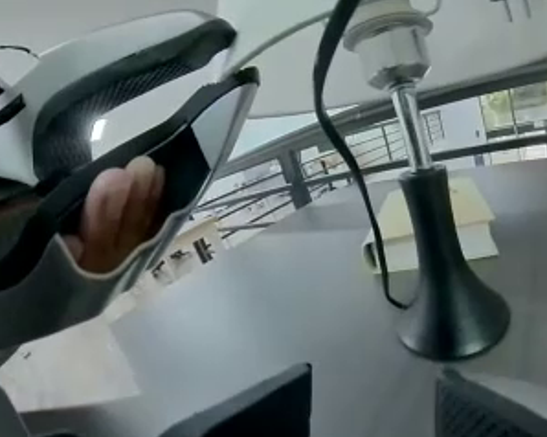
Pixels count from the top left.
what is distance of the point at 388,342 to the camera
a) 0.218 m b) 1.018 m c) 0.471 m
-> a)
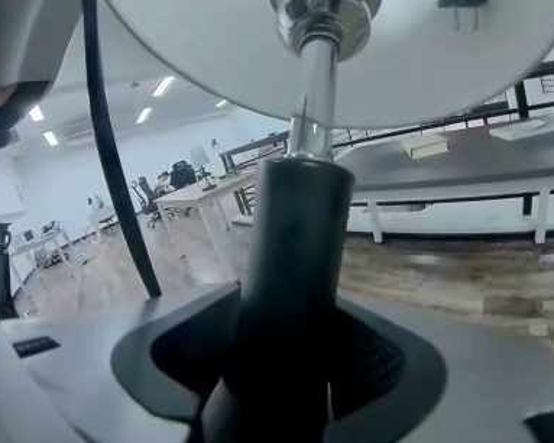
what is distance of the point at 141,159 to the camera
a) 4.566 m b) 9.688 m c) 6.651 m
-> a)
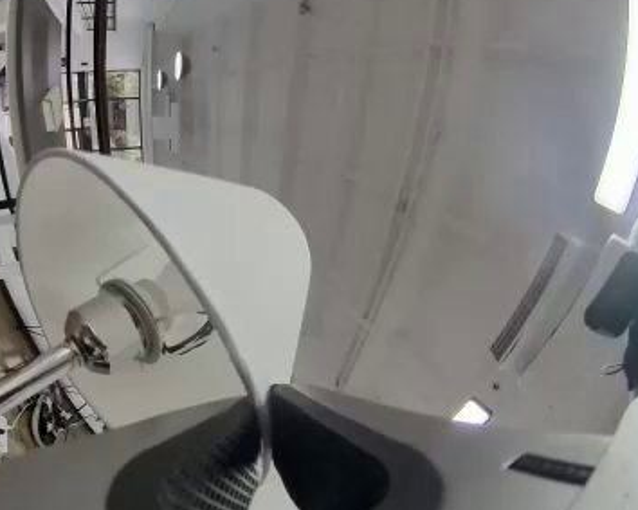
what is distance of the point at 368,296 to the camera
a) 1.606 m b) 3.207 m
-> b)
